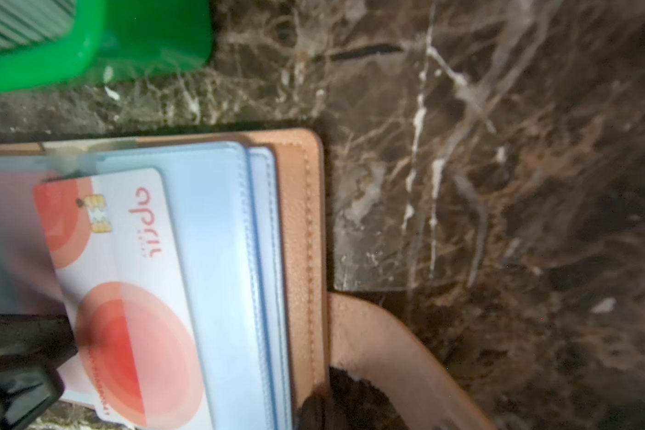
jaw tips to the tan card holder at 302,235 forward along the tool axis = 9 millimeters.
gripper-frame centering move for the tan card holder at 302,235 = 5 millimeters left; 51 millimeters up.
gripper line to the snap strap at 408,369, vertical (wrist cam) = 23 millimeters up.
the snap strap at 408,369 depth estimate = 79 millimeters.
